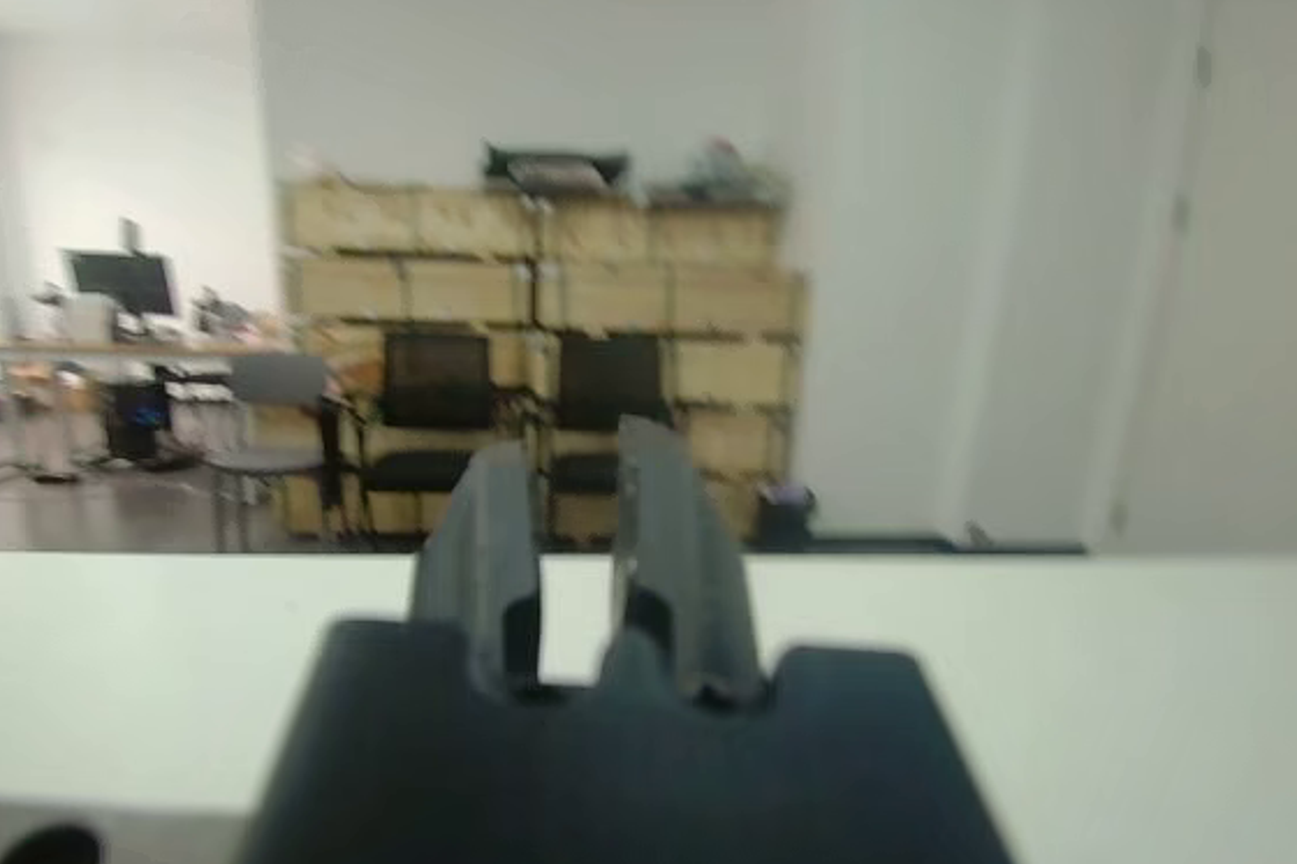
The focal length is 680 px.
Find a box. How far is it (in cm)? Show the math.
Pixel: (584, 297)
Endpoints: (540, 298), (668, 298)
Apparent span = 668 - 540 = 128 px
Actual span ≈ 50.7 cm
Distance from the camera = focal length × actual span / apparent span = 680 × 50.7 / 128 = 269.3 cm
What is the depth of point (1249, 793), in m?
0.337
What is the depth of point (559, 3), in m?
2.591
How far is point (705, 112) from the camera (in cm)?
271.0
